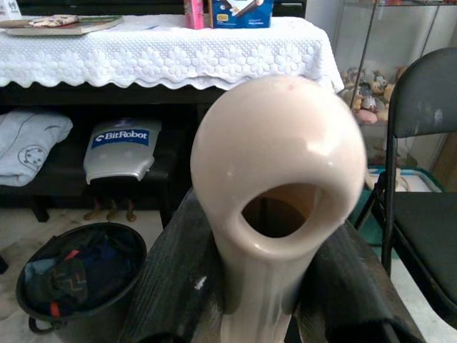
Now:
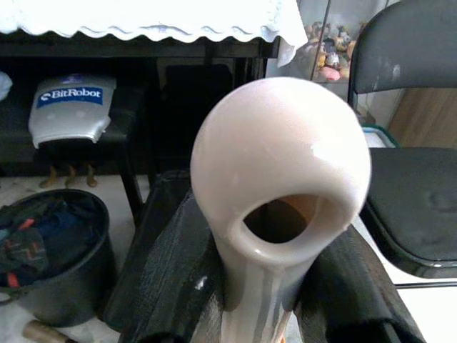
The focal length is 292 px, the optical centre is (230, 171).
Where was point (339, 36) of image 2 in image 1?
[375, 80]
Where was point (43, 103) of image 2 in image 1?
[97, 144]
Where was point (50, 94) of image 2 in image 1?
[103, 136]
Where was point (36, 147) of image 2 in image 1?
[88, 183]
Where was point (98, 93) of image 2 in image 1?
[145, 135]
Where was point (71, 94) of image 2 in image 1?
[122, 136]
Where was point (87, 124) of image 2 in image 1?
[133, 163]
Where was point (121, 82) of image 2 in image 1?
[165, 125]
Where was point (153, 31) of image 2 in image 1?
[199, 81]
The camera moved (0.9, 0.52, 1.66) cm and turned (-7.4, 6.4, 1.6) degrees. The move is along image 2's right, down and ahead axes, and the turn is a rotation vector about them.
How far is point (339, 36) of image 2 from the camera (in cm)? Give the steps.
In image 1: (375, 80)
Lens distortion: small
Corrected for the turn = (375, 80) rotated by (7.4, -6.4, -1.6) degrees = (339, 39)
Disparity in y = 39 - 36 = 3 px, too small to triangulate
Estimated depth ≈ 114.2 cm
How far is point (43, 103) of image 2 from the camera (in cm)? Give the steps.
In image 1: (97, 144)
Lens distortion: small
Corrected for the turn = (97, 144) rotated by (7.4, -6.4, -1.6) degrees = (51, 107)
Disparity in x = 51 - 43 = 8 px, too small to triangulate
Estimated depth ≈ 67.8 cm
